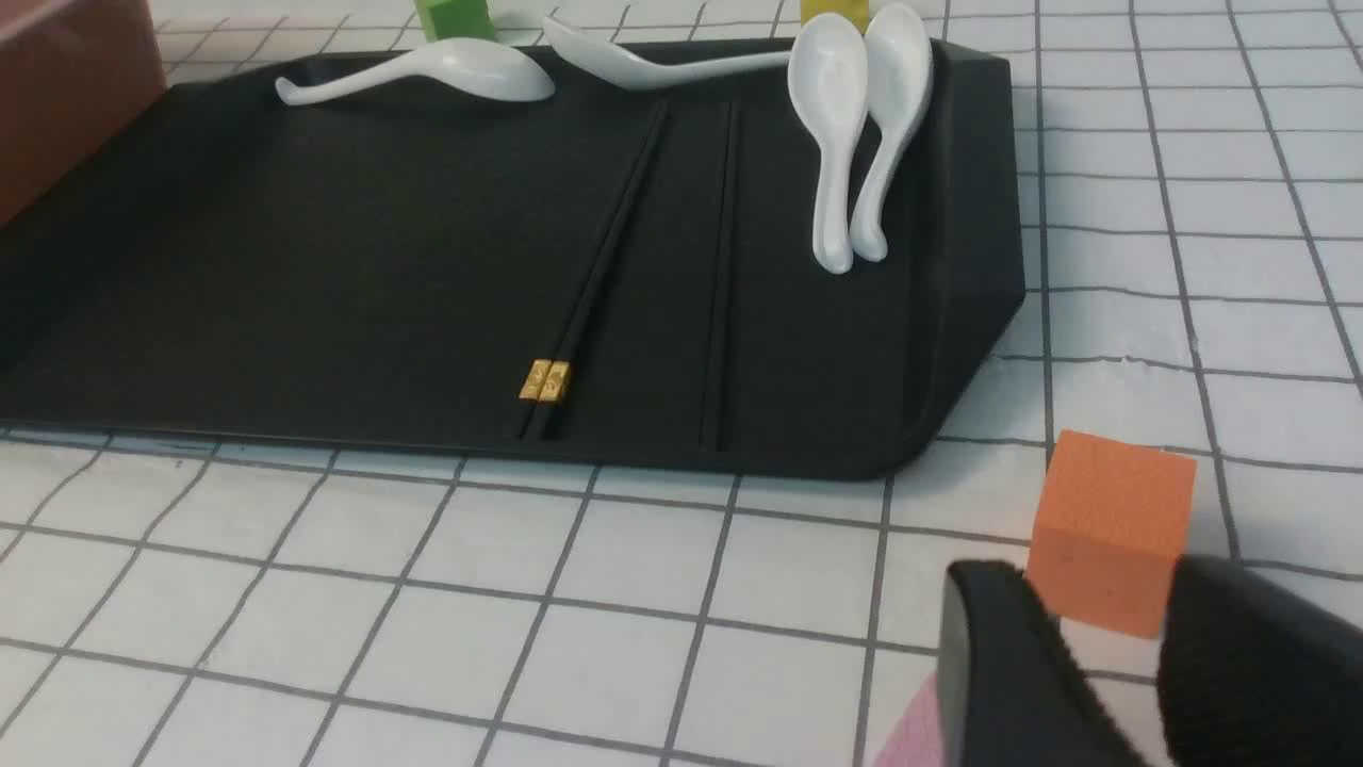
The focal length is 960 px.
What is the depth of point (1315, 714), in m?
0.092
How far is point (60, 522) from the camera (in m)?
0.332
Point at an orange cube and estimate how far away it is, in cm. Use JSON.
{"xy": [1112, 526], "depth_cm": 23.0}
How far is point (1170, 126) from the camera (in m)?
0.418
